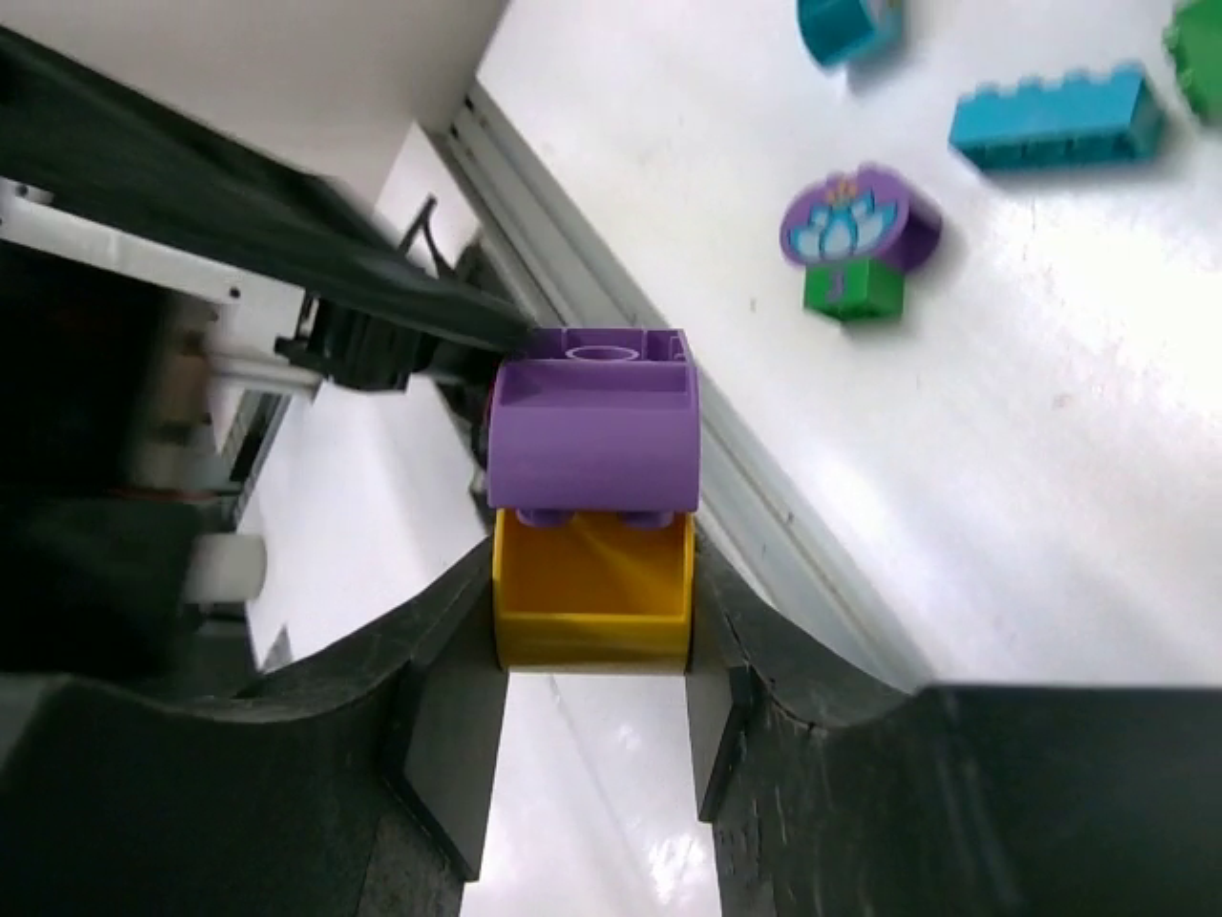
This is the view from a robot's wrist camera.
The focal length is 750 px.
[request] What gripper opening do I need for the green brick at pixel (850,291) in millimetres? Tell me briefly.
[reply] Just about 26 mm.
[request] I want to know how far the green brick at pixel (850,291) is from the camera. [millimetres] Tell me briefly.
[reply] About 319 mm from the camera.
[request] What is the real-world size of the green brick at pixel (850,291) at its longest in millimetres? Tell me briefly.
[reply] Roughly 43 mm at its longest.
